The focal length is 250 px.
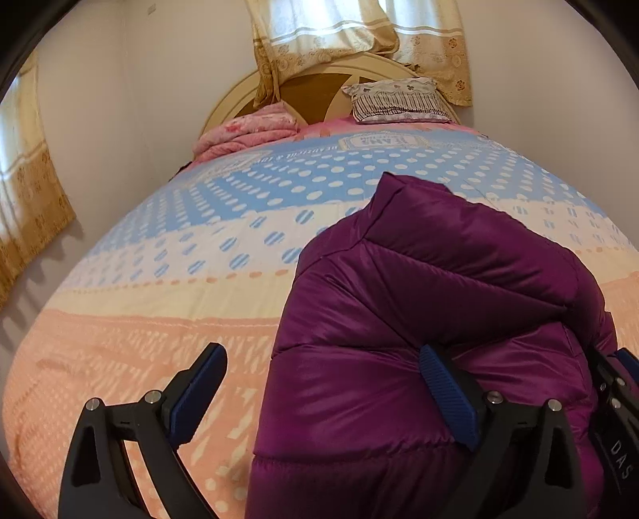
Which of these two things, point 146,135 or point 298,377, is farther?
point 146,135

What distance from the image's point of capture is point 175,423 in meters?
0.055

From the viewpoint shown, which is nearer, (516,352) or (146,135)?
(516,352)

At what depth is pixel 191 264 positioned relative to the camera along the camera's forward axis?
0.312m

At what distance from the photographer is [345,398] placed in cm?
8.5

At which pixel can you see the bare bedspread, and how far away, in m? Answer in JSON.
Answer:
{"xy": [140, 331], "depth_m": 0.227}

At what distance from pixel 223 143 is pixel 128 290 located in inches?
41.03

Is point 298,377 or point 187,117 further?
point 187,117

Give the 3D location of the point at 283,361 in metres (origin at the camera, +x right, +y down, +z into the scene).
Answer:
(-0.017, 0.040, 0.103)

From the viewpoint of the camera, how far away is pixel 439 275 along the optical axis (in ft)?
0.306

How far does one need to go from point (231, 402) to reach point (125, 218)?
877 mm

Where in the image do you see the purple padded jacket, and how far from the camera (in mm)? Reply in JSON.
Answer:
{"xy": [419, 319], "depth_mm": 100}

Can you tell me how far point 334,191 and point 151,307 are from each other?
1.125 feet

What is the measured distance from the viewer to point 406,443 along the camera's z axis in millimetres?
69

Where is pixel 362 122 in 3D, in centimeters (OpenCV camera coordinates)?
(21.9, -78.5, 110.1)

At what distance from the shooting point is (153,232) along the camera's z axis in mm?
456

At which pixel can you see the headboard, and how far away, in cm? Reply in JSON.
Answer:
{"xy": [320, 86], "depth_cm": 121.6}

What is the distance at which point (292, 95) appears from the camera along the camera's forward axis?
1266 millimetres

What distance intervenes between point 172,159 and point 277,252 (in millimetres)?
1999

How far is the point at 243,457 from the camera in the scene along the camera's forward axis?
0.395ft
